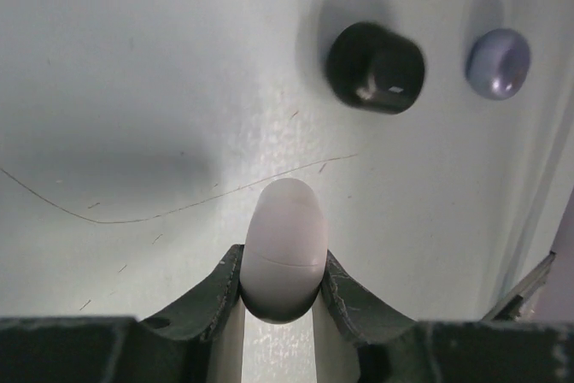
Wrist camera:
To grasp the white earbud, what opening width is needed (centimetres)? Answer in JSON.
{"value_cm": 2.4}
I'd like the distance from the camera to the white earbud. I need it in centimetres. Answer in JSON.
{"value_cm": 10.1}
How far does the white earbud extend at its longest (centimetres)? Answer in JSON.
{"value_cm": 4.6}
